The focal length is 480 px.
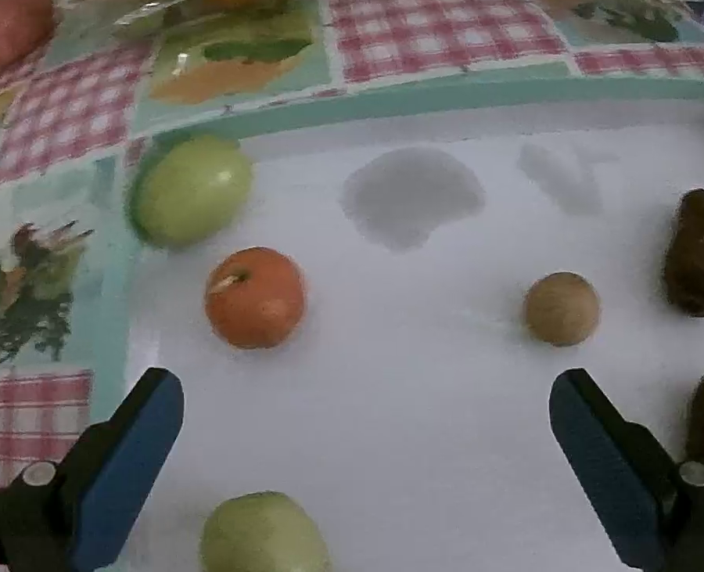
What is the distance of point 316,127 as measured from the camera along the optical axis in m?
0.203

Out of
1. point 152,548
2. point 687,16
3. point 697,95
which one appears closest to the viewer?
point 152,548

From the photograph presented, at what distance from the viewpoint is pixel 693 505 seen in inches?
2.30

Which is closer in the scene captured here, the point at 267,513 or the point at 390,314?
the point at 267,513

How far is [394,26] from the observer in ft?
0.812

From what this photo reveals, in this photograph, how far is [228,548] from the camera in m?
0.119

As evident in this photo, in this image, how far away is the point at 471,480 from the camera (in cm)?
15.1

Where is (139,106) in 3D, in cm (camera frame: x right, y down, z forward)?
(-12.7, -10.3, 24.9)

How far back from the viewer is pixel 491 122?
0.202 meters

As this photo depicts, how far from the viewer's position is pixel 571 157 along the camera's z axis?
197 millimetres

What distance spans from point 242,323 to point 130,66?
22.6 centimetres

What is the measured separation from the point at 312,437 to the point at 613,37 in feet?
0.868

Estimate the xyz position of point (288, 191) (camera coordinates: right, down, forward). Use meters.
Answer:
(-0.028, -0.041, 0.208)

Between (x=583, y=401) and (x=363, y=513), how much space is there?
9.0cm

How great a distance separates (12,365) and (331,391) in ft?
0.541

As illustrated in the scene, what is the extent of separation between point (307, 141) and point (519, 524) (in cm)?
17.9

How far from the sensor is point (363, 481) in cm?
15.6

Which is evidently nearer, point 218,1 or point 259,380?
point 259,380

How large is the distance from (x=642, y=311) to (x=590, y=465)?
0.104m

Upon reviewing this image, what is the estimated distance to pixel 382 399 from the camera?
0.546 ft

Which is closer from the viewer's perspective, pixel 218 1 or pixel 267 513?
pixel 267 513

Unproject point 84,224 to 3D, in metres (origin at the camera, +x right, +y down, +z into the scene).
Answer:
(-0.141, -0.030, 0.224)

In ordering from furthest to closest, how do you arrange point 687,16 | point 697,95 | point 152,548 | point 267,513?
1. point 687,16
2. point 697,95
3. point 152,548
4. point 267,513
